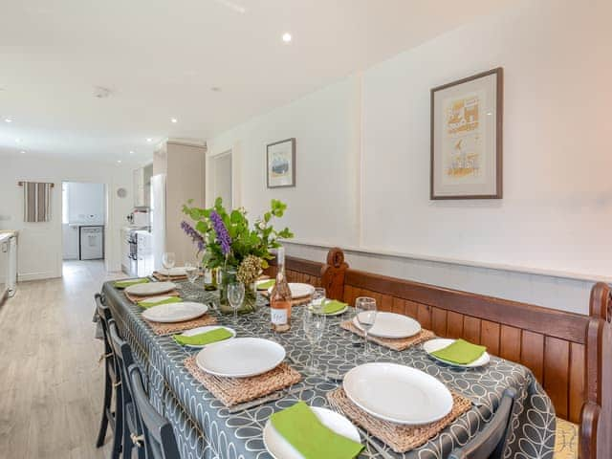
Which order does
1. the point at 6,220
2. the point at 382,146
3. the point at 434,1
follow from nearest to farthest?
the point at 434,1
the point at 382,146
the point at 6,220

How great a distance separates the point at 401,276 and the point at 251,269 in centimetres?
114

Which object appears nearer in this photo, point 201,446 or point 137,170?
point 201,446

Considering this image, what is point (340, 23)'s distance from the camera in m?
1.80

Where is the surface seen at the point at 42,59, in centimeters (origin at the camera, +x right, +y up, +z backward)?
(-179, 115, -221)

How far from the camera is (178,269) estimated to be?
246 centimetres

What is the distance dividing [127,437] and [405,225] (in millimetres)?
1850

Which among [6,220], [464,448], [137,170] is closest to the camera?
[464,448]

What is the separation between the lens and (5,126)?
13.0 feet

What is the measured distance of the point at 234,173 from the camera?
405 cm

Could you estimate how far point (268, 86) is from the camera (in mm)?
2727

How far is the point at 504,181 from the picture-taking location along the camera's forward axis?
168cm

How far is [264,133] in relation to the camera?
3529 mm

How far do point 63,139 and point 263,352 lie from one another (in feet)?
17.0

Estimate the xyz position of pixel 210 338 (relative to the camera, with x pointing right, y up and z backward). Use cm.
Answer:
(-35, -39, -118)

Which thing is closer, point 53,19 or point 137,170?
point 53,19

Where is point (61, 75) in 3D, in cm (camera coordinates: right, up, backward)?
(-184, 116, -246)

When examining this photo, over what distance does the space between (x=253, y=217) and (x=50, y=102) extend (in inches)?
87.6

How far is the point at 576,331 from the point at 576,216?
541 mm

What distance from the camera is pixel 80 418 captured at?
2.02 metres

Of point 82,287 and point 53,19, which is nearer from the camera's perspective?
point 53,19

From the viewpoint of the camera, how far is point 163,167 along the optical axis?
204 inches

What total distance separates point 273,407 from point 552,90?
1780 mm
